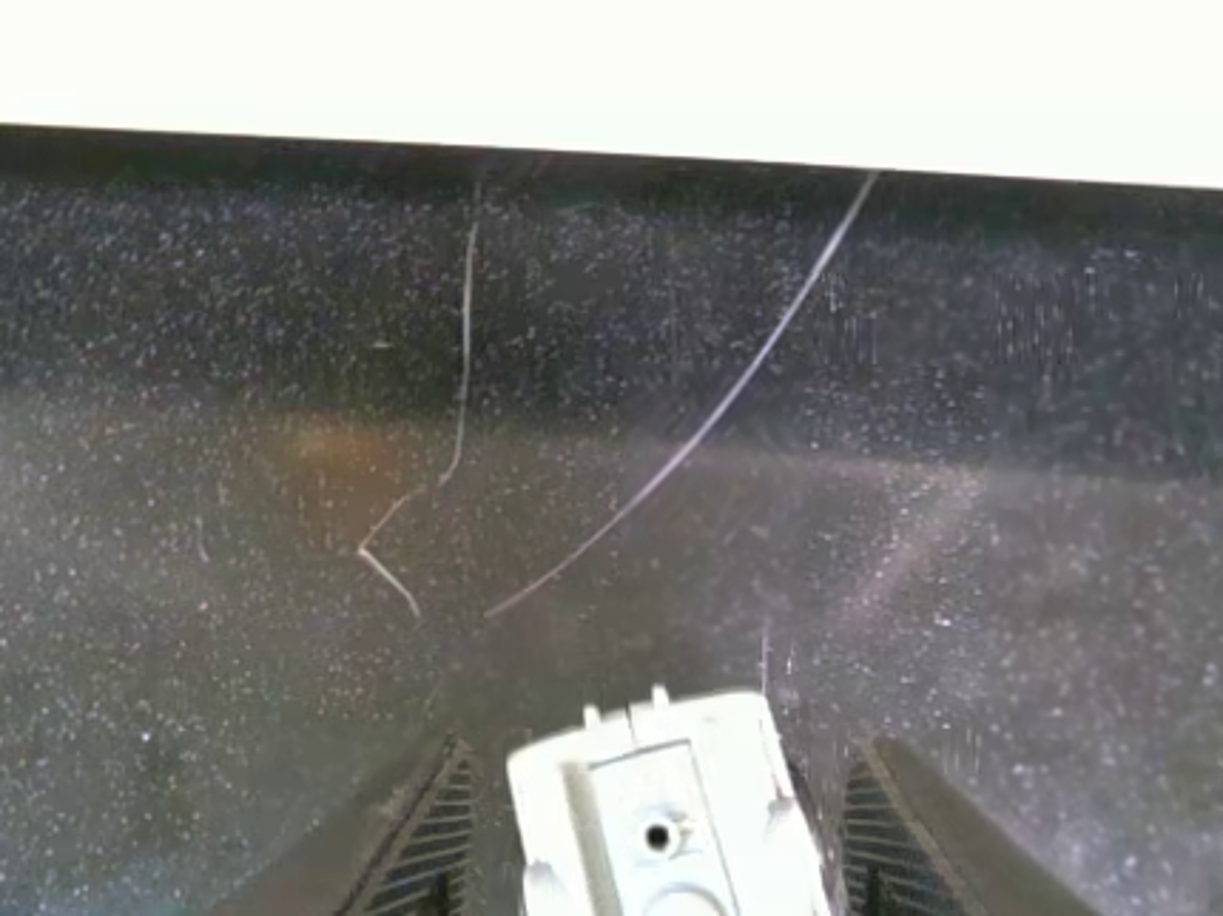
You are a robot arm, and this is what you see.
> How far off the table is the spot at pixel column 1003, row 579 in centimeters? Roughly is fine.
Roughly 0 cm.
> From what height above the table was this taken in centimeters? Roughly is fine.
Roughly 23 cm.
